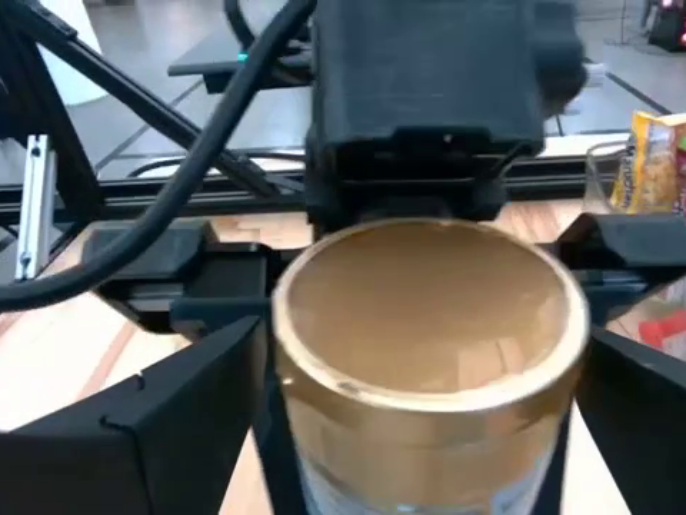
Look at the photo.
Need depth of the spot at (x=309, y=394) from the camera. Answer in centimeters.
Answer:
roughly 7.9 cm
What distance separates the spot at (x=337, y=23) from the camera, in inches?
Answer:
roughly 3.8 in
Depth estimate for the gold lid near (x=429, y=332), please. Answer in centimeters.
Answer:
roughly 9.6 cm
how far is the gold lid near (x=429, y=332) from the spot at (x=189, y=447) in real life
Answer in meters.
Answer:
roughly 0.049 m
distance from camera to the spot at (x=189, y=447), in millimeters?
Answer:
roughly 74 mm
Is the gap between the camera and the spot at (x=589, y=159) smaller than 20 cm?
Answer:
no
